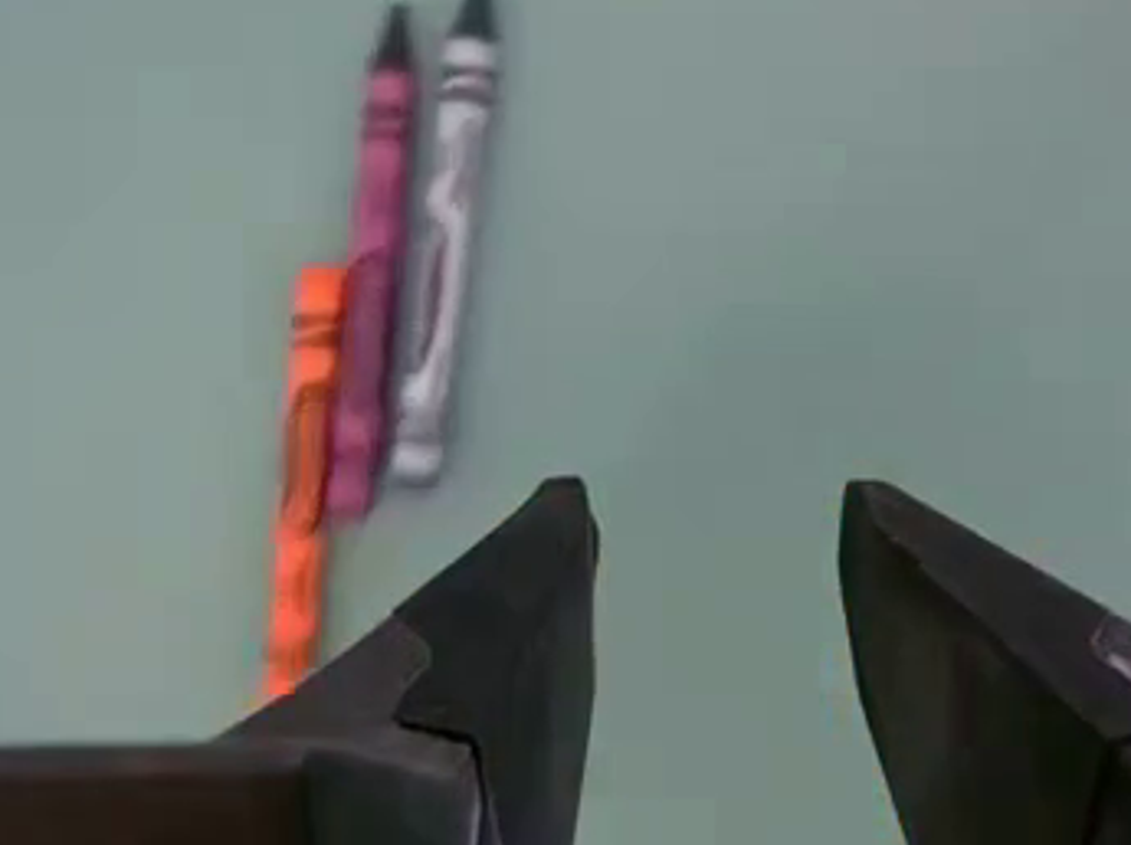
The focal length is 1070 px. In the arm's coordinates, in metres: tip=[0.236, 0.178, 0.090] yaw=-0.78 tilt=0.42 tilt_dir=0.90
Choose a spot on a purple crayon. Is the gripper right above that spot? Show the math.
Purple crayon: at (388, 96)
Going straight down, the gripper lands at: (700, 488)
Offset right in the image: about -0.055 m
Offset up in the image: about 0.070 m
Image right, in the arm's axes = (cos(yaw), sin(yaw)) = (cos(-0.78), sin(-0.78)) = (0.711, -0.703)
Image up, in the arm's axes = (-sin(yaw), cos(yaw)) = (0.703, 0.711)
Move = offset right * image right + offset up * image up = -0.055 * (0.711, -0.703) + 0.070 * (0.703, 0.711) = (0.010, 0.088) m
Goal = tip + move = (0.236, 0.178) + (0.010, 0.088) = (0.246, 0.266) m
Distance to move = sqrt(0.010^2 + 0.088^2) = 0.089 m
Lined up (within 0.02 m)? 0.089 >= 0.02, so no
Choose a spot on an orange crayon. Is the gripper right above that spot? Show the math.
Orange crayon: at (322, 280)
Going straight down, the gripper lands at: (700, 488)
Offset right in the image: about -0.068 m
Offset up in the image: about 0.037 m
Image right, in the arm's axes = (cos(yaw), sin(yaw)) = (cos(-0.78), sin(-0.78)) = (0.711, -0.703)
Image up, in the arm's axes = (-sin(yaw), cos(yaw)) = (0.703, 0.711)
Move = offset right * image right + offset up * image up = -0.068 * (0.711, -0.703) + 0.037 * (0.703, 0.711) = (-0.022, 0.074) m
Goal = tip + move = (0.236, 0.178) + (-0.022, 0.074) = (0.214, 0.252) m
Distance to move = sqrt((-0.022)^2 + 0.074^2) = 0.077 m
Lined up (within 0.02 m)? 0.077 >= 0.02, so no
